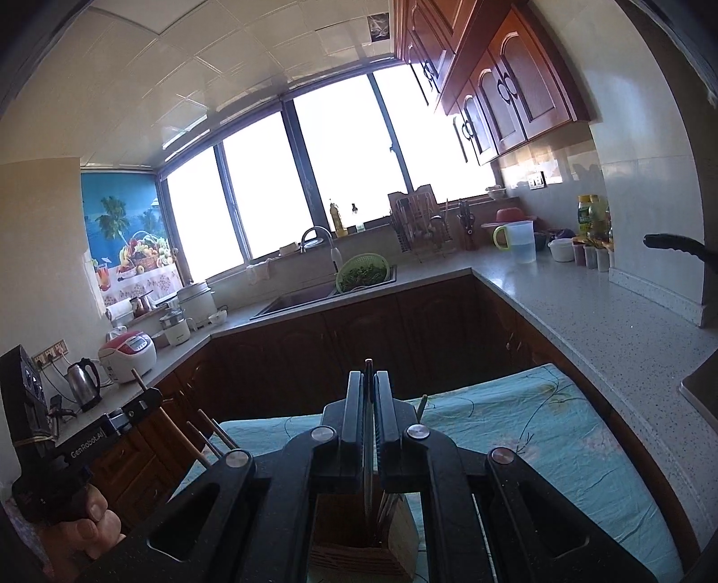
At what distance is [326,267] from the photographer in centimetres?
175.3

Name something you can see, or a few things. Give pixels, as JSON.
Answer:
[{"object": "thin metal utensil", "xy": [368, 441]}]

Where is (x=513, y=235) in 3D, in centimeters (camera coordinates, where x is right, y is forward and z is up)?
(58.2, 94.5, 28.1)

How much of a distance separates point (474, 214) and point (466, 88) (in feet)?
2.44

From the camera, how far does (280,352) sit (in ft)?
4.51

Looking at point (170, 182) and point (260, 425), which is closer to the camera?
point (260, 425)

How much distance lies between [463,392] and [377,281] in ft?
3.20

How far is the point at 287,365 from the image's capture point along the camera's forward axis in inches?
55.03

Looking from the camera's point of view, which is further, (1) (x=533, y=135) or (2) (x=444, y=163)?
(2) (x=444, y=163)

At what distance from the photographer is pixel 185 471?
0.91 meters

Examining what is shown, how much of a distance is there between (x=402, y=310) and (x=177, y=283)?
1.94 metres

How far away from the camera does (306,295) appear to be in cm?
171.2

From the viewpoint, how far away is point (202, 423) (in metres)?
1.14

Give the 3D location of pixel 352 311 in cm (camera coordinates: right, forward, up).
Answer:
(-5.8, 126.7, -1.9)

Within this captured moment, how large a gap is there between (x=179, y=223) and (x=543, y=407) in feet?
8.77

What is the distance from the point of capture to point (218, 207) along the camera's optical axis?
6.243 ft

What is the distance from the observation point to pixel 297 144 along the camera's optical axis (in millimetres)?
1701

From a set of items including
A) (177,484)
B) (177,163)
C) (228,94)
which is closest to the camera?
(177,484)
